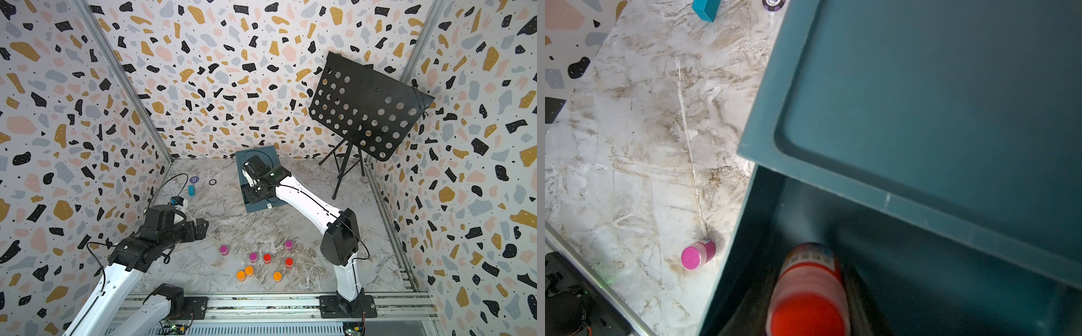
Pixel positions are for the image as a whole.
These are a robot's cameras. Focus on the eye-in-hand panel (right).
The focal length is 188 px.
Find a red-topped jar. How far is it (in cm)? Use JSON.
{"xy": [807, 314], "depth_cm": 6.5}
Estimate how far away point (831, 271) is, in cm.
8.1
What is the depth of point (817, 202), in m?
0.129
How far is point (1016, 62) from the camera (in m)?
0.063
